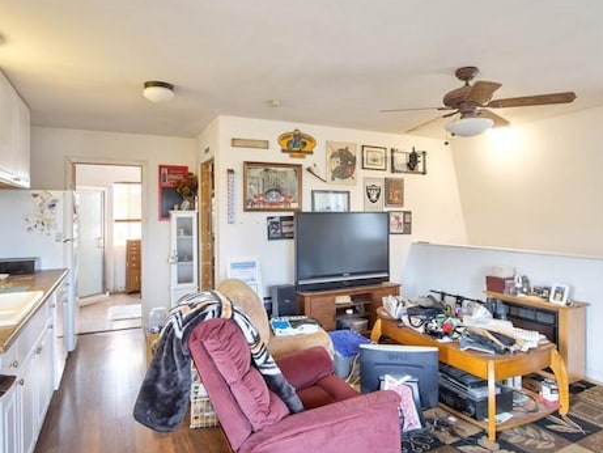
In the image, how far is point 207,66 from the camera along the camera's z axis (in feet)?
8.84

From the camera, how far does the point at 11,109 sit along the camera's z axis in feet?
9.94

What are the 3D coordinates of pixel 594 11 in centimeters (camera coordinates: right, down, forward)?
(152, -112, 191)

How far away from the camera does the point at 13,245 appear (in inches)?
149

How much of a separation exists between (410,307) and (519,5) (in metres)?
2.49

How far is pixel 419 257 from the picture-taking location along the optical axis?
5.11 m

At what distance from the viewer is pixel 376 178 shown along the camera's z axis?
4936 millimetres

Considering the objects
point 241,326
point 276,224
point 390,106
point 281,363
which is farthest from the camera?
point 276,224

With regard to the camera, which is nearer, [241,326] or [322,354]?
[241,326]

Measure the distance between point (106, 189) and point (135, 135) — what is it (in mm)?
2691

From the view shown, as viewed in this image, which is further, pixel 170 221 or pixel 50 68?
pixel 170 221

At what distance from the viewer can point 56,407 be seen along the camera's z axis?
3046 millimetres

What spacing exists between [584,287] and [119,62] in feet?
13.7

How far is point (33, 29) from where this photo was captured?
84.7 inches

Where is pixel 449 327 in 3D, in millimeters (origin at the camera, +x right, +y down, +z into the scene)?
(1140, 775, 2969)

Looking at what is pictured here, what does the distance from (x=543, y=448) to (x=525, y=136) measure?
3235 millimetres

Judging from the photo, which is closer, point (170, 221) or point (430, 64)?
point (430, 64)

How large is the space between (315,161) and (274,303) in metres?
1.71

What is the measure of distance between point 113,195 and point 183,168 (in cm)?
289

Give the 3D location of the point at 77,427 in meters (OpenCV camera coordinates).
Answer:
(-1.53, 1.37, 2.77)

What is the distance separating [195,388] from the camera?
2.75 metres

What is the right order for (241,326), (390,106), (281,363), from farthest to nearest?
(390,106) → (281,363) → (241,326)

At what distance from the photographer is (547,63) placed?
101 inches
